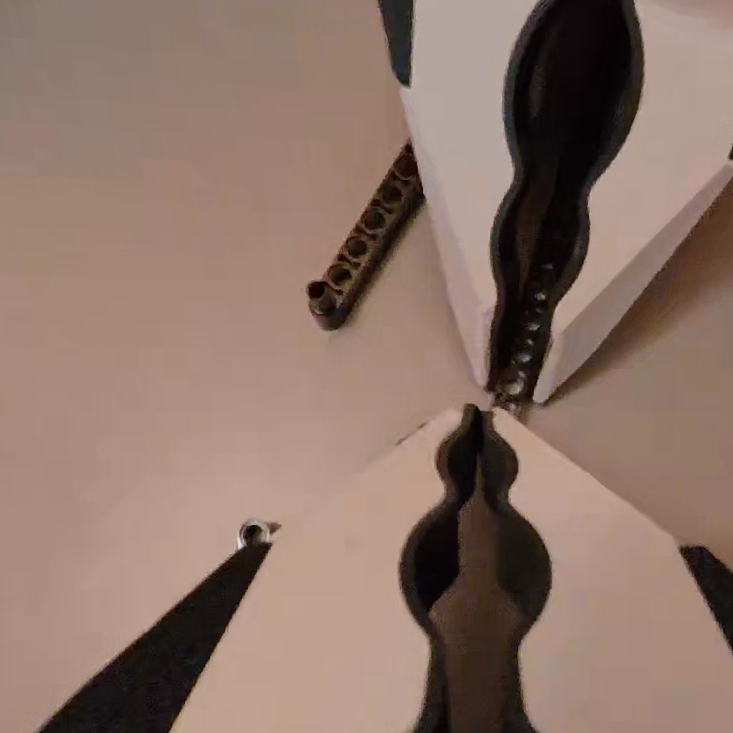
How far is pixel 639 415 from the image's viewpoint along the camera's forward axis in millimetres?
163

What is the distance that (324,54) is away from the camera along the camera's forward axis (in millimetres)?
205

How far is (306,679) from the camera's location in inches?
2.91

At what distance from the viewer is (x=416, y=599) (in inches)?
3.74

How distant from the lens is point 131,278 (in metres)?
0.19

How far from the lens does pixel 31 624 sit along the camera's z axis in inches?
6.58

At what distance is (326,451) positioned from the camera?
17.1 centimetres
